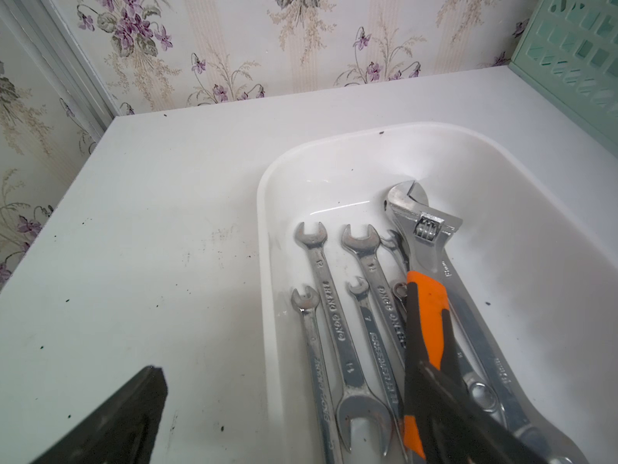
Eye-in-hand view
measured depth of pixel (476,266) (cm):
20.4
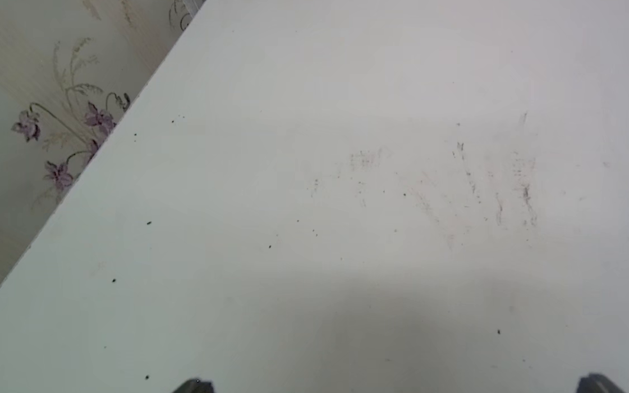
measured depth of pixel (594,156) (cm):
18.9
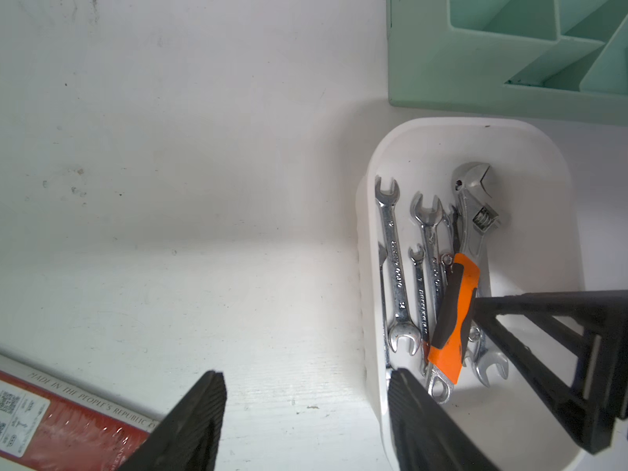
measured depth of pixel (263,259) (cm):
23.2
